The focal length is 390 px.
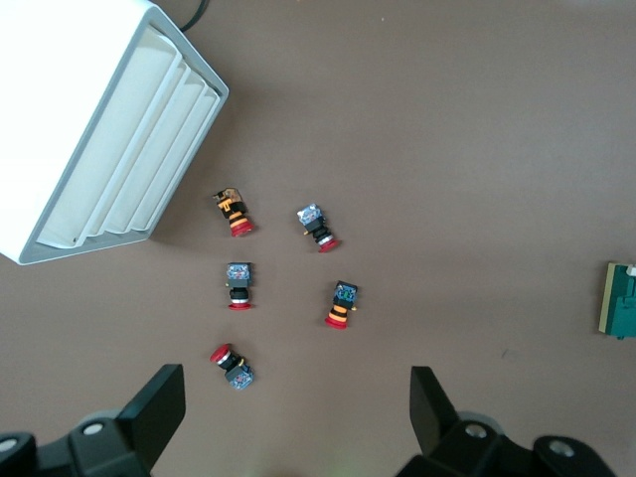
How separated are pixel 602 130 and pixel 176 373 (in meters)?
0.758

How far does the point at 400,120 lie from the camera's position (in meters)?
0.637

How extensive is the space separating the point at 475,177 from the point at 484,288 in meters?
0.192

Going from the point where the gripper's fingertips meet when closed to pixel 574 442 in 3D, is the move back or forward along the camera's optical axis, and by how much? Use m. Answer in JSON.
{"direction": "back", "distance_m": 0.067}

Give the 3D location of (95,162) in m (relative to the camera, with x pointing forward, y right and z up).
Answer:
(0.397, -0.234, 0.083)

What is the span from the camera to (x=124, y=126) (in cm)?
40.8

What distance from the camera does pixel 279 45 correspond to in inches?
24.60

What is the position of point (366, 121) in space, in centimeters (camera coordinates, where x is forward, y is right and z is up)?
(63.7, 7.5, 20.1)

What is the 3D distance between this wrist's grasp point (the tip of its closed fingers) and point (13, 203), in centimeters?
35.7

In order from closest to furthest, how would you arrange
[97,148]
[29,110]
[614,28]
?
1. [29,110]
2. [97,148]
3. [614,28]

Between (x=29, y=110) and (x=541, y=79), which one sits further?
(x=541, y=79)

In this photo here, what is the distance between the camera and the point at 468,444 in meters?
0.099

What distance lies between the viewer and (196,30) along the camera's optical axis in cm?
62.3

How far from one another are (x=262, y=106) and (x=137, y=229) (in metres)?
0.283

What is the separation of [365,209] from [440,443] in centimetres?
56.2

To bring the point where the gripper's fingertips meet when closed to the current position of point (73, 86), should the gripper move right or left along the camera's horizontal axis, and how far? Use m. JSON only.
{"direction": "left", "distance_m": 0.217}

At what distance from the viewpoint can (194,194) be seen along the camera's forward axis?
25.60 inches

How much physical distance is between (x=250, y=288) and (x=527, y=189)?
1.641ft

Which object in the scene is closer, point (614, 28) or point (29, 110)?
point (29, 110)

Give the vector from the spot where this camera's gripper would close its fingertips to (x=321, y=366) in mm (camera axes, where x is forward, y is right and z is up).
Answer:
(516, 11, -156)

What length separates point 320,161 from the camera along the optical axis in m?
0.644

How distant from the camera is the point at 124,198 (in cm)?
52.2

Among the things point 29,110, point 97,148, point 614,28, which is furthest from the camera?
point 614,28

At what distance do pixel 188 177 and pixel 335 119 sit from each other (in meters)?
0.265

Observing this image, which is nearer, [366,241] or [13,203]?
[13,203]

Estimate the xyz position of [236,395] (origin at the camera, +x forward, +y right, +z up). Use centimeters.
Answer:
(68.6, -15.2, -27.2)

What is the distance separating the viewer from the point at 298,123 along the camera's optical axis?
0.638m
